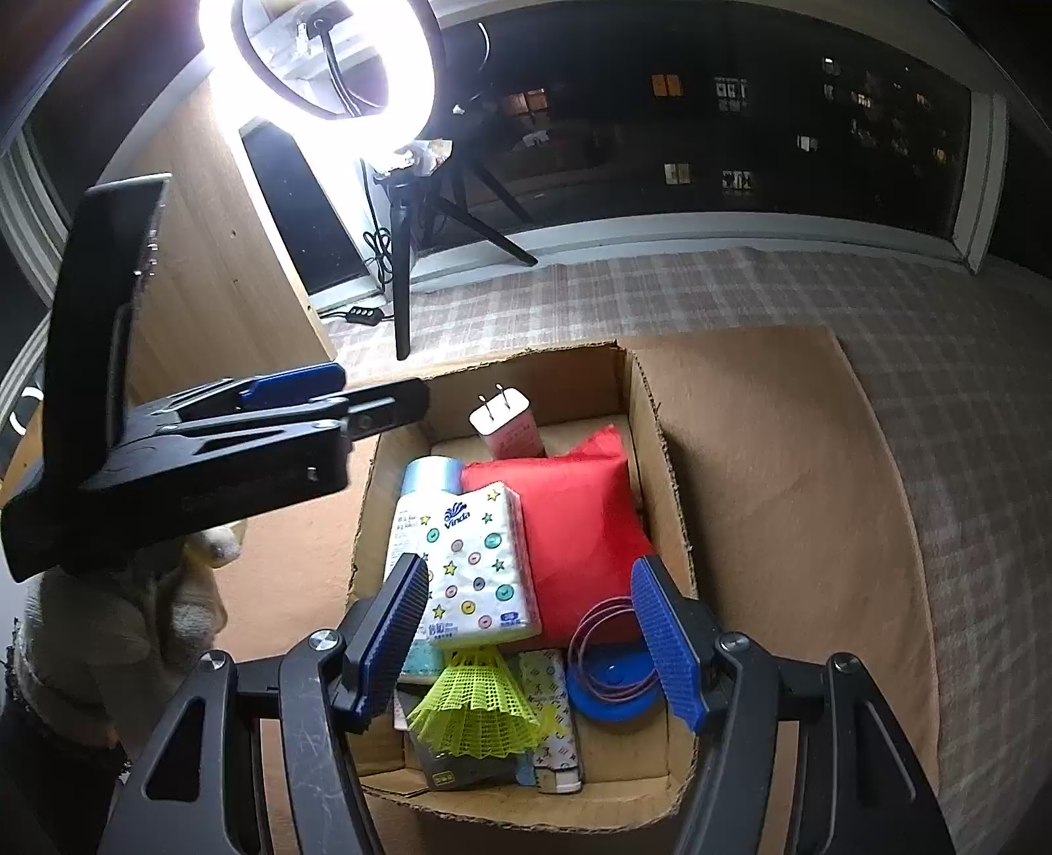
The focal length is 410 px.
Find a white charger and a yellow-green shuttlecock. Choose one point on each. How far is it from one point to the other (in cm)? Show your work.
White charger: pixel (505, 423), depth ≈ 24.7 cm
Yellow-green shuttlecock: pixel (484, 705), depth ≈ 15.0 cm
Offset across the image ≈ 12.7 cm
Depth offset = 24.7 − 15.0 = 9.7 cm
Distance = √(offset across the image² + depth offset²) = √(12.7² + 9.7²) = 16.0 cm
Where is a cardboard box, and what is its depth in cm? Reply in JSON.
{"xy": [637, 764], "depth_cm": 16.2}
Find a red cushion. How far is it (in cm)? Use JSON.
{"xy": [586, 538], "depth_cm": 19.7}
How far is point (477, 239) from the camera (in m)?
0.466
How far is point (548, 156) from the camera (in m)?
0.371
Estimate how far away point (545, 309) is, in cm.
39.1
